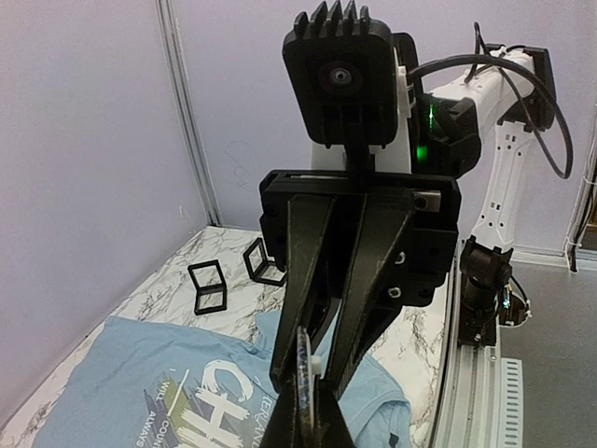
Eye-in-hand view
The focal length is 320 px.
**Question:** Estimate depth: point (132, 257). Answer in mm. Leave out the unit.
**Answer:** 726

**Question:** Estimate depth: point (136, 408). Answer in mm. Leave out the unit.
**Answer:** 419

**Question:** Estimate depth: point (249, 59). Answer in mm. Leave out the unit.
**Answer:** 681

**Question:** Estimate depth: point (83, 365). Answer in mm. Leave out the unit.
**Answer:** 500

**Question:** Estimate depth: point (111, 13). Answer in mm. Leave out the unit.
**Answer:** 535

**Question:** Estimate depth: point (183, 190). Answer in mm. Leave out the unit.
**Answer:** 873

